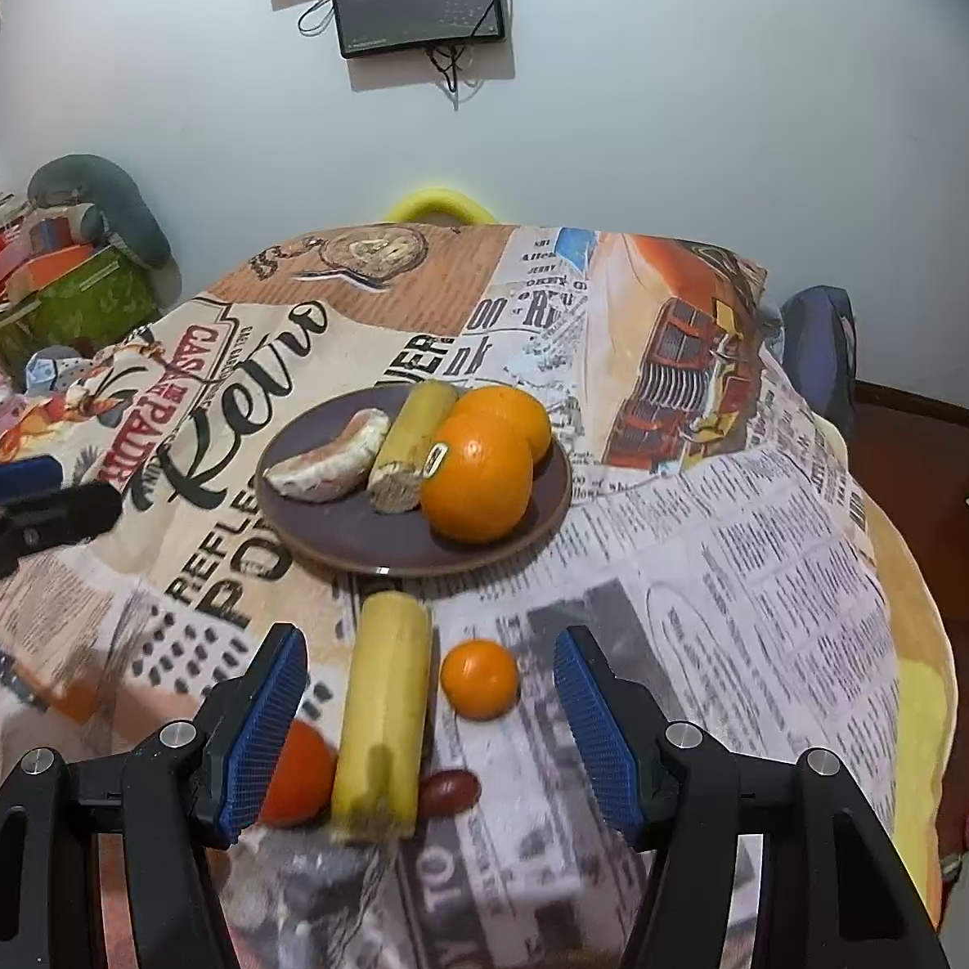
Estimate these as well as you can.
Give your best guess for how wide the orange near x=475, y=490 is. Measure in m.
0.052
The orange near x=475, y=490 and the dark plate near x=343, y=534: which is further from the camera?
dark plate
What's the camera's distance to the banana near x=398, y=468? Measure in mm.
279
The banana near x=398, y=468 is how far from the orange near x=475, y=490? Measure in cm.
6.0
